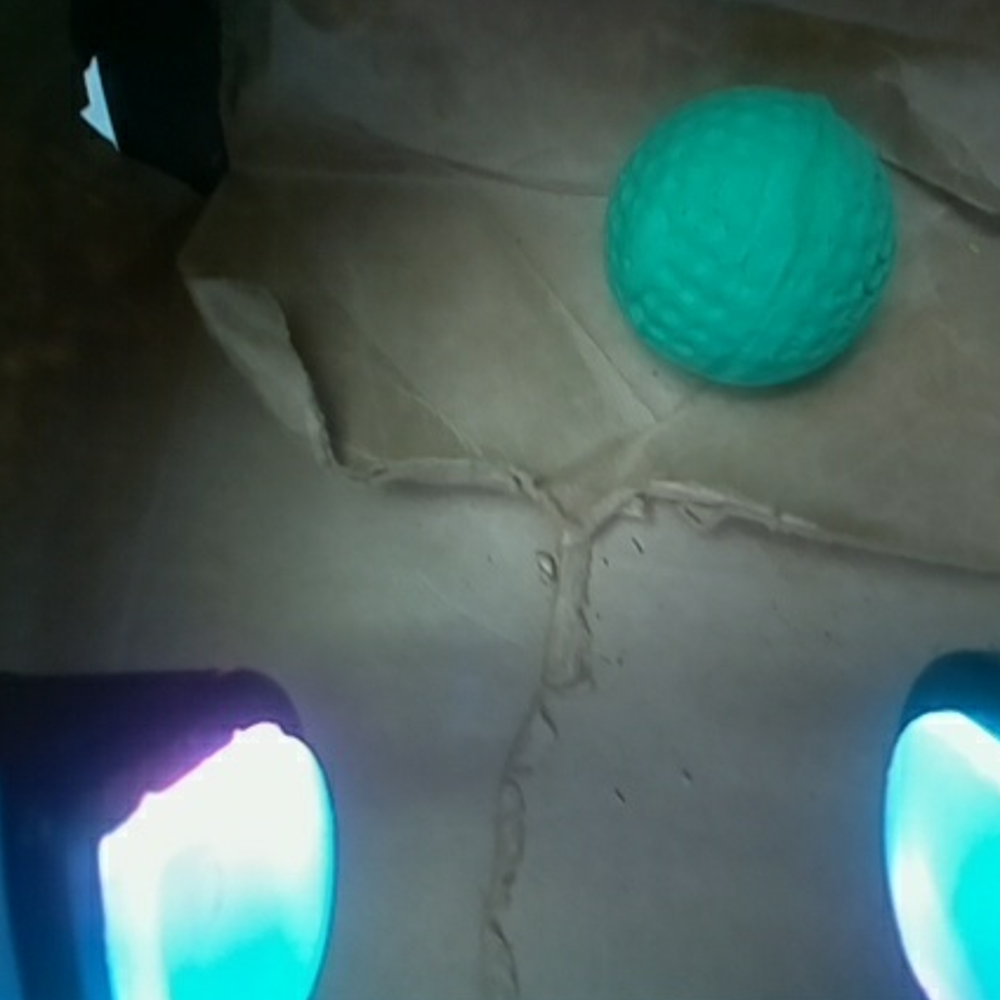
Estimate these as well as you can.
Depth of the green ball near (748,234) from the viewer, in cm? 9.5 cm
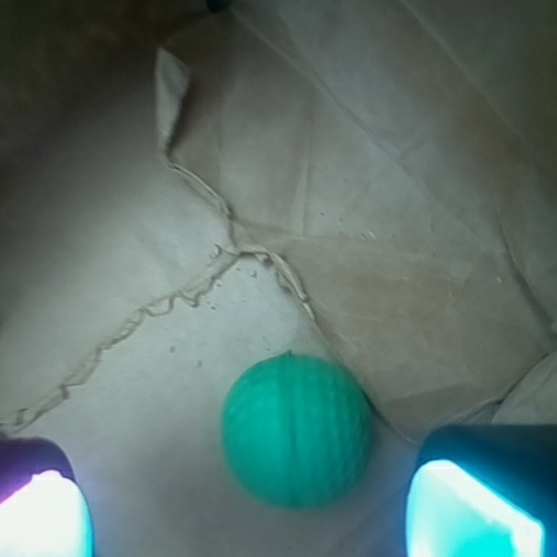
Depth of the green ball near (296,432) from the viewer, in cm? 12.4 cm
